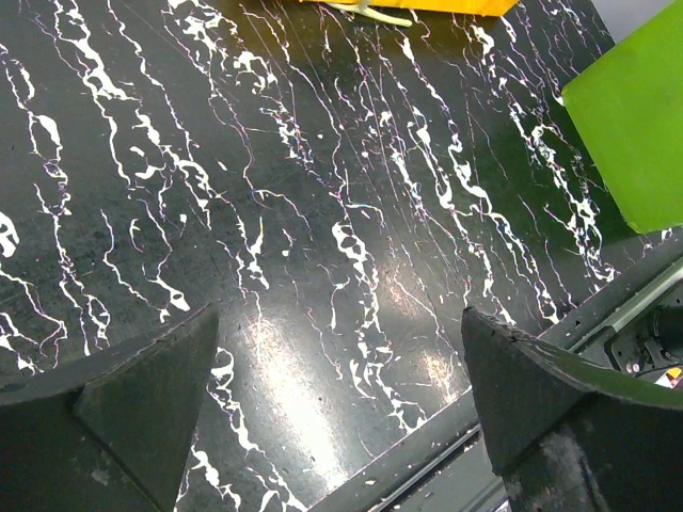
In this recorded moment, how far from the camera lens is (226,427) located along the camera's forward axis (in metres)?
0.322

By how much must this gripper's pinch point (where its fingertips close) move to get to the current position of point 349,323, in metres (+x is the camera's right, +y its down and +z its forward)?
(0.008, 0.039, 0.228)

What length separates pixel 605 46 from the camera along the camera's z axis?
2.051 ft

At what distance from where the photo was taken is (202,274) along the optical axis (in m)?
0.341

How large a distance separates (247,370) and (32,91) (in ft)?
0.919

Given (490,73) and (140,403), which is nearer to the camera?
(140,403)

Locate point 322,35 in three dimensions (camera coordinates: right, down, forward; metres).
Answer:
(-0.022, -0.239, 0.440)

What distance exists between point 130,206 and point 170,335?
0.264 meters

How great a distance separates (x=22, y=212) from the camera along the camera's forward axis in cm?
30.5

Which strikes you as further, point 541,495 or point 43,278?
point 43,278

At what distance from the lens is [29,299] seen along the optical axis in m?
0.294

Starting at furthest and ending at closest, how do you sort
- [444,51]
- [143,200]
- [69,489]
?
1. [444,51]
2. [143,200]
3. [69,489]

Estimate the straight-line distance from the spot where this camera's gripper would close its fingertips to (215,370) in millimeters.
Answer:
216

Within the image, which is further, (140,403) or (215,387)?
(215,387)

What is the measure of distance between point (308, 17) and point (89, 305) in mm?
355

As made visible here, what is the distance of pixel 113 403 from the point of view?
0.269ft

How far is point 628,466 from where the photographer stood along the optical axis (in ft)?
0.203

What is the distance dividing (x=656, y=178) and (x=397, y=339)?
1.263ft

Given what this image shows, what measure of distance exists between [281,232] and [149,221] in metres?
0.108

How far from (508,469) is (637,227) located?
56.6cm

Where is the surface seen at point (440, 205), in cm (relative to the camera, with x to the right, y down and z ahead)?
(10.4, -5.8, 44.4)

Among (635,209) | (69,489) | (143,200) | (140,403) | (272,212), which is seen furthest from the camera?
(635,209)

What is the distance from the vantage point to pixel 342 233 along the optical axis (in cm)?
39.5

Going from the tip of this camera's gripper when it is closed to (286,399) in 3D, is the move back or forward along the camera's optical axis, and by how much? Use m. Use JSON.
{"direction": "forward", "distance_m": 0.194}

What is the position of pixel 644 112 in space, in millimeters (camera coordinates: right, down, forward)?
(351, -172, 480)

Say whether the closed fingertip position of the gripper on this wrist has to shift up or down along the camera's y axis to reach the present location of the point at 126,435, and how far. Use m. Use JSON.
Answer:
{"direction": "down", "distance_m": 0.018}

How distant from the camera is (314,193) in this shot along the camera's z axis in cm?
39.4
